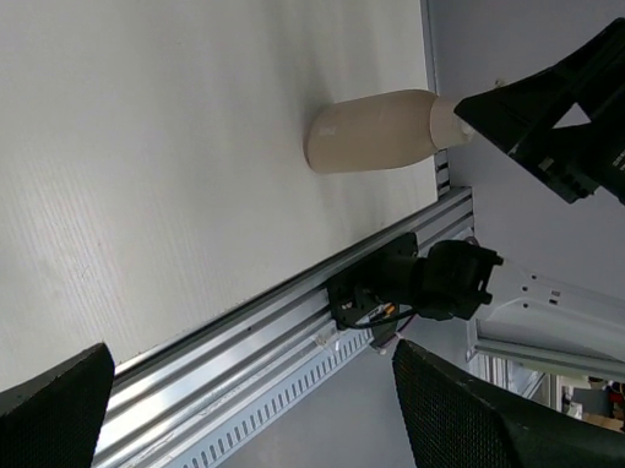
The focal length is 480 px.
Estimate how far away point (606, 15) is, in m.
0.617
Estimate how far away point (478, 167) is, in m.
0.796
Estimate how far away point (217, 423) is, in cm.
48.1
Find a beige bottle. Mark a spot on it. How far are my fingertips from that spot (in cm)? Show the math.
Where the fingertips would meet: at (250, 347), depth ≈ 14.9 cm
Beige bottle: at (392, 130), depth ≈ 45.7 cm
Forward = object depth - fingertip depth = 45.7 - 14.9 = 30.8 cm
Right of the fingertips ≈ 13.2 cm
Down from the fingertips ≈ -17.1 cm
Distance = sqrt(forward^2 + right^2 + down^2) = sqrt(30.8^2 + 13.2^2 + (-17.1)^2) = 37.6 cm
